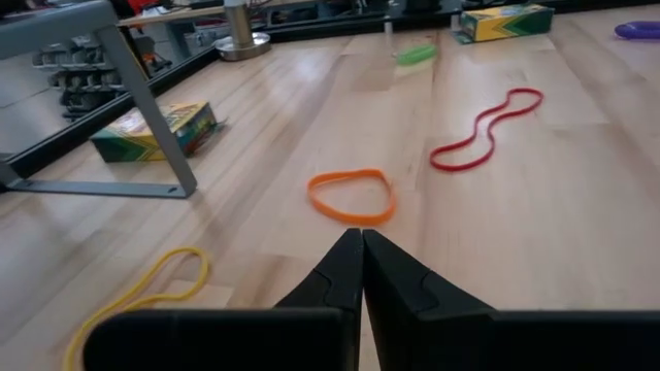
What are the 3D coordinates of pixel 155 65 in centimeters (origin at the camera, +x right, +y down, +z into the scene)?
(-169.0, -117.4, 315.4)

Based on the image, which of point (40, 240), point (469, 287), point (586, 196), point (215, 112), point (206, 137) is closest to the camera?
point (469, 287)

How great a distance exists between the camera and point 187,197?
0.852 ft

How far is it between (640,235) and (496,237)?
6.8 centimetres

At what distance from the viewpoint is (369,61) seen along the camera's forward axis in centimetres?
46.2

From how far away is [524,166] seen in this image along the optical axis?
0.740 feet

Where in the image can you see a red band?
(485, 128)

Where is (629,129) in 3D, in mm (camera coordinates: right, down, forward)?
(216, -43, 241)

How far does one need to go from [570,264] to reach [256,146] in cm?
25.1

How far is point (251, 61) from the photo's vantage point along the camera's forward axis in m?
0.565

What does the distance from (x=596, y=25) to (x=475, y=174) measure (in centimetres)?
37.9

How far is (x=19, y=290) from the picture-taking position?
20.8cm

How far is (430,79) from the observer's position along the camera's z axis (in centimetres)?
37.5

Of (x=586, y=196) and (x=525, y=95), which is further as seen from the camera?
(x=525, y=95)

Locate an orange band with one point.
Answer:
(353,196)

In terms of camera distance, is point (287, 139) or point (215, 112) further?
point (215, 112)

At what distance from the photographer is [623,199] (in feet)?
0.615

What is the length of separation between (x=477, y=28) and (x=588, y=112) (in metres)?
0.235

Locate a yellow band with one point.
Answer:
(145, 289)

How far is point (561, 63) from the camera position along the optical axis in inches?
13.88
